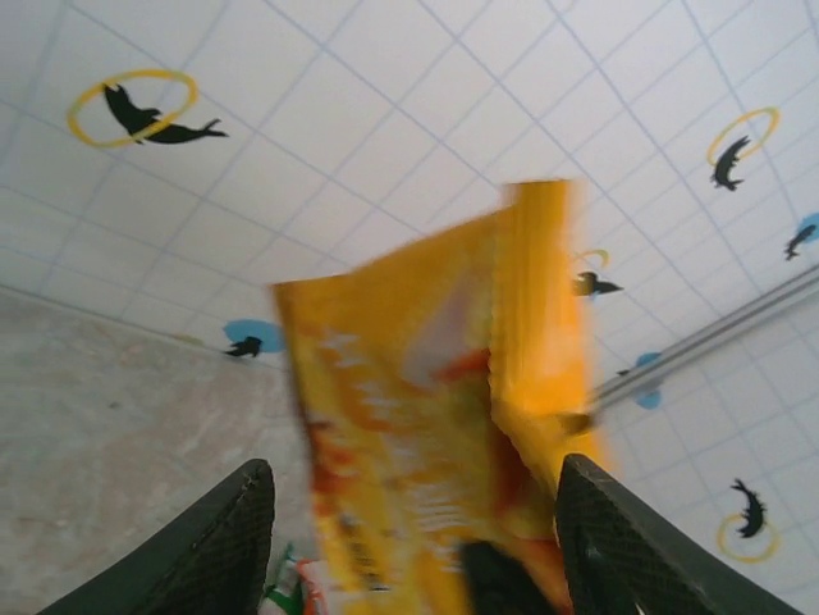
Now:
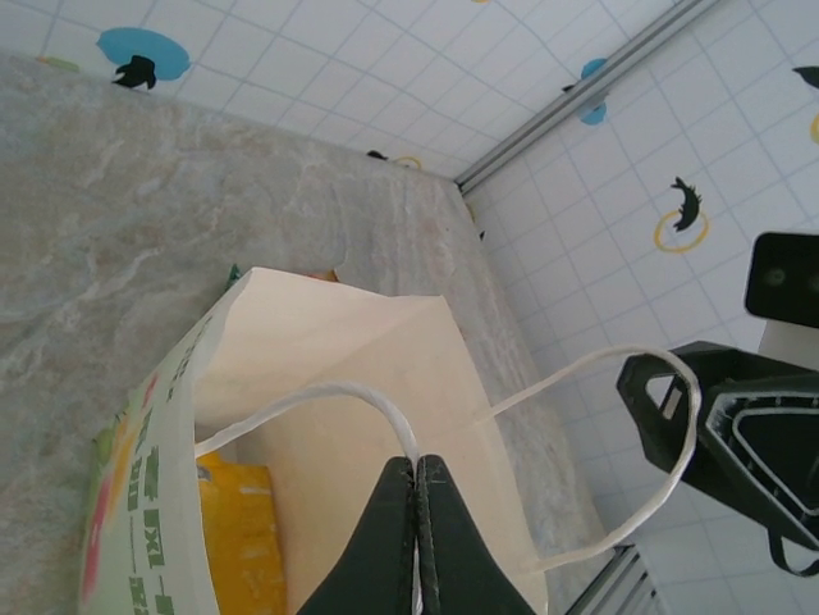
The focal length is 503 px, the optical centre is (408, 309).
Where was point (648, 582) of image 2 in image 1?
out of view
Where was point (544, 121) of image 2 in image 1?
[600, 397]
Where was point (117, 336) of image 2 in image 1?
out of view
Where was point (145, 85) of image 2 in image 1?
[250, 355]
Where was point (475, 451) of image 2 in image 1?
out of view
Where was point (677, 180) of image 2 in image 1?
[737, 481]
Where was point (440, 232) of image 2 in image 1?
hidden
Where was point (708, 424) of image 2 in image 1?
moved
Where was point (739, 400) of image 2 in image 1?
moved
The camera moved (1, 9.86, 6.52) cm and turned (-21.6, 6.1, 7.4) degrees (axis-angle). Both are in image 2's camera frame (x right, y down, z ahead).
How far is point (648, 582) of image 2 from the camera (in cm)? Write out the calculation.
Match in image 1: out of view, so can't triangulate
Depth by eye ≈ 82.1 cm
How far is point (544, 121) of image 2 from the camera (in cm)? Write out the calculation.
Match in image 1: (600, 397)
Lens distortion: small
Without the rotation = (600, 397) rotated by (21.6, -6.1, -7.4) degrees = (540, 184)
Shift in y = 184 − 121 = 63 px
Pixels from centre = 184 − 309 = -125 px
Depth = (focal length × move down − pixels from centre × move ahead) / shift = (503 × 9.86 − (-125) × 6.52) / 63 = (4959.58 − (-815)) / 63 = 5774.58 / 63 = 91.7 cm
